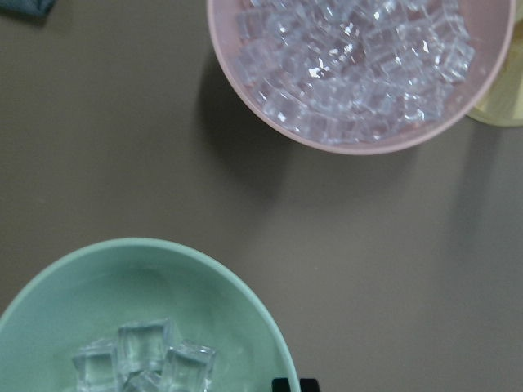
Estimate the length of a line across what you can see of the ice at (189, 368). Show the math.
Physical size ≈ 2.3 cm
Edges: (164, 364), (211, 372)
Size in pixels = sqrt((211 - 164)^2 + (372 - 364)^2) = 48 px
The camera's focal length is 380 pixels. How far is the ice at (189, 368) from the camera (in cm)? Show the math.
Depth = focal length * physical size / size in pixels = 380 * 2.3 / 48 = 18.2 cm
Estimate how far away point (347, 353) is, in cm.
34.5
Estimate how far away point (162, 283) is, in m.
0.19
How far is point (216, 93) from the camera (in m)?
0.34
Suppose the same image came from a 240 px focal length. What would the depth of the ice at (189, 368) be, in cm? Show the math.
Depth = focal length * physical size / size in pixels = 240 * 2.3 / 48 = 11.5 cm
